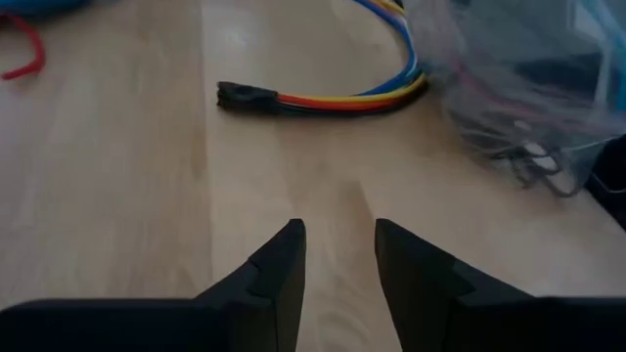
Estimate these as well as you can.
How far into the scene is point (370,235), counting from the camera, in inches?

Roughly 6.7 in from the viewpoint.

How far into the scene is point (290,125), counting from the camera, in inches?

Roughly 8.4 in from the viewpoint.

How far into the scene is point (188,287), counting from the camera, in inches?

Roughly 5.5 in from the viewpoint.

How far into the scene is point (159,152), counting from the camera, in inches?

Roughly 7.2 in from the viewpoint.

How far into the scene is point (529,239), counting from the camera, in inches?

Roughly 7.3 in from the viewpoint.

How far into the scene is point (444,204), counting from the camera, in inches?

Roughly 7.5 in from the viewpoint.

